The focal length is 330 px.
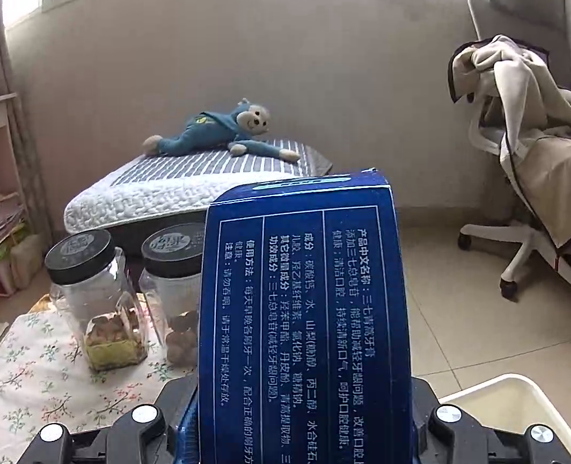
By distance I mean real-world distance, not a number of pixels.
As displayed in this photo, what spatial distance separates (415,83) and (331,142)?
39.6 cm

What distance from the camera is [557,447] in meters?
0.046

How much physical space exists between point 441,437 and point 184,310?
31.6cm

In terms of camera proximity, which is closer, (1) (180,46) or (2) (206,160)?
(2) (206,160)

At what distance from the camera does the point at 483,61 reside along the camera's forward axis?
77.1 cm

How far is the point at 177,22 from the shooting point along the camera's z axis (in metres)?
0.949

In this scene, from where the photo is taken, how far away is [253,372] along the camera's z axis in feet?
0.249

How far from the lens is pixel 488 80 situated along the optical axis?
81.9cm

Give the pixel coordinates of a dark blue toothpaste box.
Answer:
[305, 381]

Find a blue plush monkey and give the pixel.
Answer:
(219, 133)

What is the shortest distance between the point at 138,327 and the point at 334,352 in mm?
387

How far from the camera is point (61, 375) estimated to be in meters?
0.350

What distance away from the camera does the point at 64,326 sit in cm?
42.9

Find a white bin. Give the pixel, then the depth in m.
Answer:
(509, 418), 0.322 m

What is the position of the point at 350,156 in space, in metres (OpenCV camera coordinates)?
(0.238, -0.287, 1.202)

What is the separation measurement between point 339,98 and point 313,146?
0.202 meters

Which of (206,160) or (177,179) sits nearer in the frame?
(177,179)

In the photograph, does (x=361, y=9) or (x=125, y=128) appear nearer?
(x=361, y=9)

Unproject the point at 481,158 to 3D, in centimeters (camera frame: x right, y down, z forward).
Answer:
(82.2, -33.4, 120.9)

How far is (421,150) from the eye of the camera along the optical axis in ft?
3.932

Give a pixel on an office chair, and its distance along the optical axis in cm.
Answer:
(527, 244), 92.9 cm
